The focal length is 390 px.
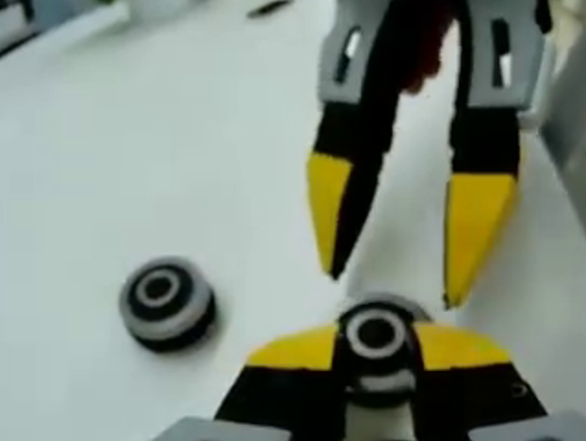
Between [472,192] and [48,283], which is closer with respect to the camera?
[472,192]

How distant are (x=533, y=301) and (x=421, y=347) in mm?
79

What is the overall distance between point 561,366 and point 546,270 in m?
0.051

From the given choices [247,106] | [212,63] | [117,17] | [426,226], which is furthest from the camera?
[117,17]

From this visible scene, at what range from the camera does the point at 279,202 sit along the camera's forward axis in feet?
0.723

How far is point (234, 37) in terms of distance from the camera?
1.622ft

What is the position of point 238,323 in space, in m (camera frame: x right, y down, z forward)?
(-0.024, 0.045, 0.165)

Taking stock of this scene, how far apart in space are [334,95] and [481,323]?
112 mm

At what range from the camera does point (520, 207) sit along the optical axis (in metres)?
0.185

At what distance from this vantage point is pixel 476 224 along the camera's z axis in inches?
4.53

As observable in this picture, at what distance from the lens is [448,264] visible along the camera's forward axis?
0.122 meters

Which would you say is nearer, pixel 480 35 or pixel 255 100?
pixel 480 35

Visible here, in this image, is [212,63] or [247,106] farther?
[212,63]

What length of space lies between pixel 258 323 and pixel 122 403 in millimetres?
70

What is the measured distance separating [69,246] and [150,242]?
60 mm

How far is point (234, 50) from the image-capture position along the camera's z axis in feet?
1.460

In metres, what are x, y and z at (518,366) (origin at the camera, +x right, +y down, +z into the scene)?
(0.081, 0.060, 0.125)

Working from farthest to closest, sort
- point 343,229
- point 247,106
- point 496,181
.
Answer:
point 247,106, point 343,229, point 496,181

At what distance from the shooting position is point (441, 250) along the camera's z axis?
176mm

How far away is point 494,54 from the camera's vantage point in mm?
111

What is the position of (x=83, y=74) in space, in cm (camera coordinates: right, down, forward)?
(-31.5, -19.0, 48.7)

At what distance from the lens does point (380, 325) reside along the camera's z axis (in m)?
0.135

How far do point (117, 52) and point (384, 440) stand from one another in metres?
0.632
